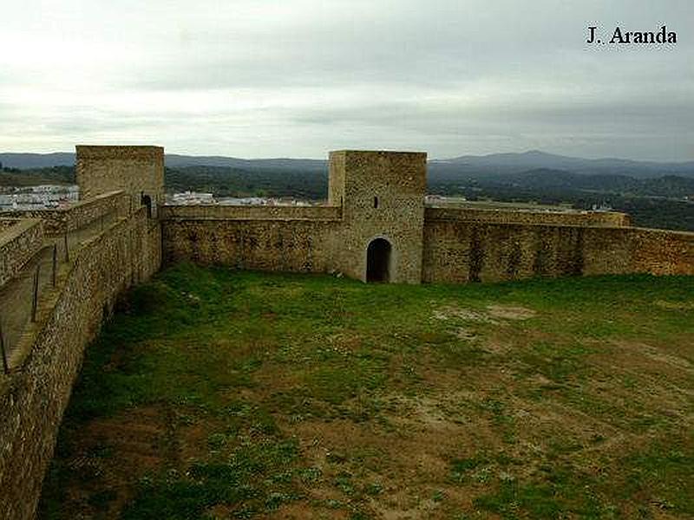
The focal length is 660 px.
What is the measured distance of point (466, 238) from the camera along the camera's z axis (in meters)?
25.3

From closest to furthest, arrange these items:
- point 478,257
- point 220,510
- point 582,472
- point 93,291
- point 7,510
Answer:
point 7,510, point 220,510, point 582,472, point 93,291, point 478,257

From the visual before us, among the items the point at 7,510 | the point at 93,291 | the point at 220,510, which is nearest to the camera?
the point at 7,510

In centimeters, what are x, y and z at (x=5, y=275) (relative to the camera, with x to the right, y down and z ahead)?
(-502, 22, 976)

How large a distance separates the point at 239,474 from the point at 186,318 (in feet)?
27.2

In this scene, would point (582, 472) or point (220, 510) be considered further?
point (582, 472)

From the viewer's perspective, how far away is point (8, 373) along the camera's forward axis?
605 cm

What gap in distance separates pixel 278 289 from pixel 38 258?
956cm

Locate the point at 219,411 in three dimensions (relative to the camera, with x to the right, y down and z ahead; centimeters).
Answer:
(-207, 247, 1082)

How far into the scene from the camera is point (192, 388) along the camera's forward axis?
1177cm

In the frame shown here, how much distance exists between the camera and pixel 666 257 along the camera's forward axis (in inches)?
947

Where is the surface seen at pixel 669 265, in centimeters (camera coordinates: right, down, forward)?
(1164, 20, 2397)

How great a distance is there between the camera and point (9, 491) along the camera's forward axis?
5.77 metres

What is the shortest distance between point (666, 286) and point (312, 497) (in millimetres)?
18134

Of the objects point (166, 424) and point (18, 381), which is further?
point (166, 424)

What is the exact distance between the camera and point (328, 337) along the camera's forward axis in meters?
15.5

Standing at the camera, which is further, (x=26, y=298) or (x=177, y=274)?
(x=177, y=274)

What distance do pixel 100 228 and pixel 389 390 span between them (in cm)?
797

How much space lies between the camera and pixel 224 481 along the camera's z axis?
8.48 metres

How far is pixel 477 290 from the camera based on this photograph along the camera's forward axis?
888 inches

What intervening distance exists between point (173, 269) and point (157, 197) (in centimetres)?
318

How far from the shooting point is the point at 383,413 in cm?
1112

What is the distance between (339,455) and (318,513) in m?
1.59
